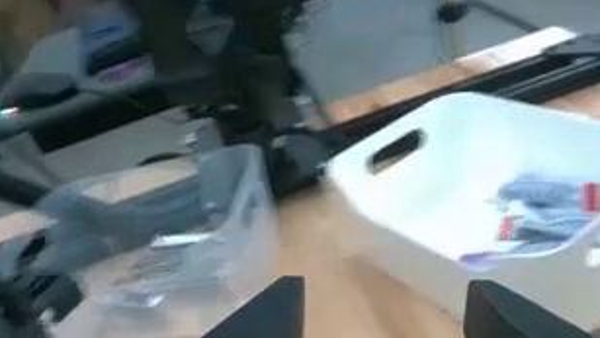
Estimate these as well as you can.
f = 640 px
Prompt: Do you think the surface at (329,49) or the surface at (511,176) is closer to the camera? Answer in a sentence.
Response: I'd say the surface at (511,176).

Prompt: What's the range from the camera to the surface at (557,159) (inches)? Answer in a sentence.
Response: I'd say 16.3 in.

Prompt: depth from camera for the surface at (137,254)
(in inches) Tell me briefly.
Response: About 22.6 in from the camera.

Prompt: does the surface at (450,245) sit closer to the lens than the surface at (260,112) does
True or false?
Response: true

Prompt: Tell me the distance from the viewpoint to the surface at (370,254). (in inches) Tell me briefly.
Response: Close to 18.2 in.

